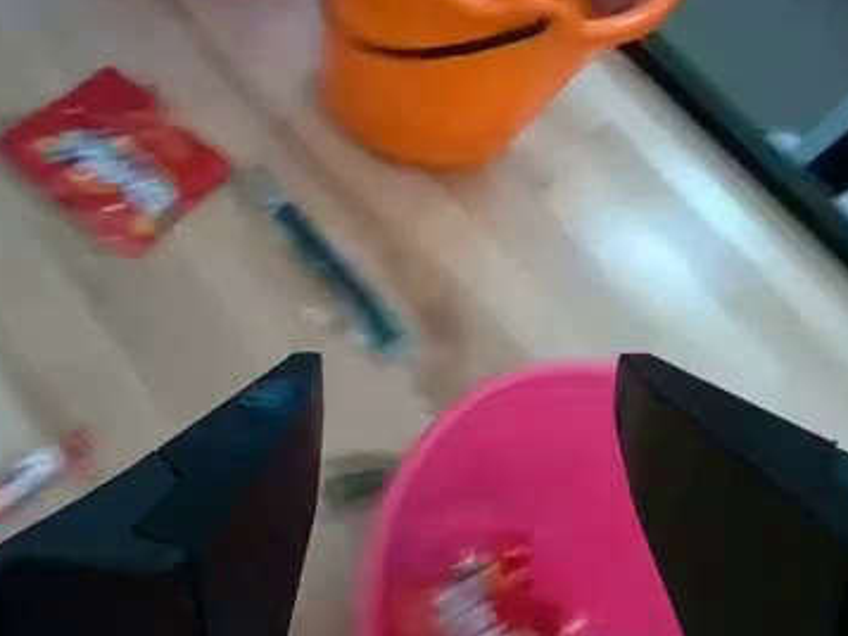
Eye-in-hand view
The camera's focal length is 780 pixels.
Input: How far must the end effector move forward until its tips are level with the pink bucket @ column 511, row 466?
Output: 13.6 centimeters
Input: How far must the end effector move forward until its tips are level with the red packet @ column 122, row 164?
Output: 25.1 centimeters
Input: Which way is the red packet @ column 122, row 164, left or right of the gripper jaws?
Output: Left
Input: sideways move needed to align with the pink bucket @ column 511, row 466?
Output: Right 2.3 centimeters
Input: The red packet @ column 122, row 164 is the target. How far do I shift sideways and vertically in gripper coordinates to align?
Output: Left 14.6 centimeters and down 2.6 centimeters
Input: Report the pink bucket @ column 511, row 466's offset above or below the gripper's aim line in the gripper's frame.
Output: Down 10.9 centimeters
